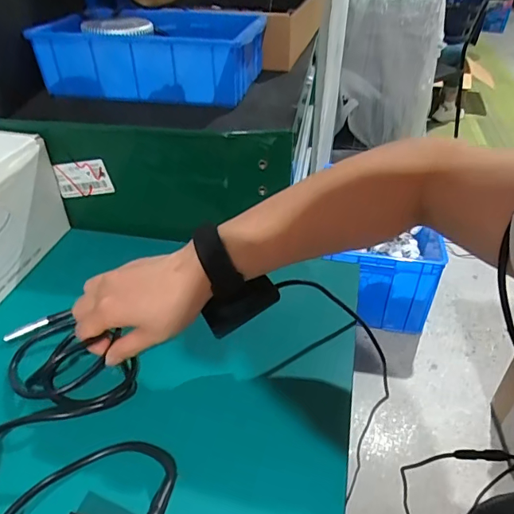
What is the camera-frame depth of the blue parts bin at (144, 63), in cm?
69.5
